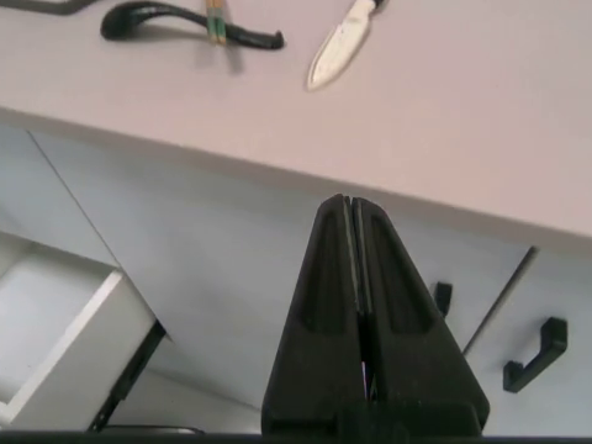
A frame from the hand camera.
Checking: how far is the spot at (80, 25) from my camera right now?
0.369 m.

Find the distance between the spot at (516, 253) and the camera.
Roughly 0.248 m.

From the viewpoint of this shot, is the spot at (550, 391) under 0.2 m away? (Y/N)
N

